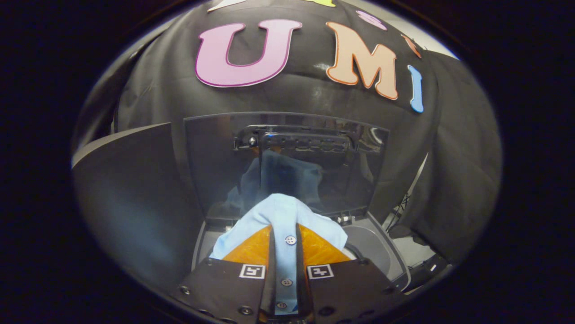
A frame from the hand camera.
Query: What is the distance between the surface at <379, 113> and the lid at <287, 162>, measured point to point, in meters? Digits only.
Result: 0.419
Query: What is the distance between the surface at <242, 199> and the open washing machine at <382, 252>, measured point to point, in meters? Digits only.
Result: 0.304
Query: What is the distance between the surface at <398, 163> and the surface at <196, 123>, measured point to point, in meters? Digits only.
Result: 0.739
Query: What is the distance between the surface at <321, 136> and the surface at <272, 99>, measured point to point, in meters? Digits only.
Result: 0.228
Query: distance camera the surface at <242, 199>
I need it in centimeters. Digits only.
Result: 23.4
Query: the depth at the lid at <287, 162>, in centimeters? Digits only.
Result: 21.4
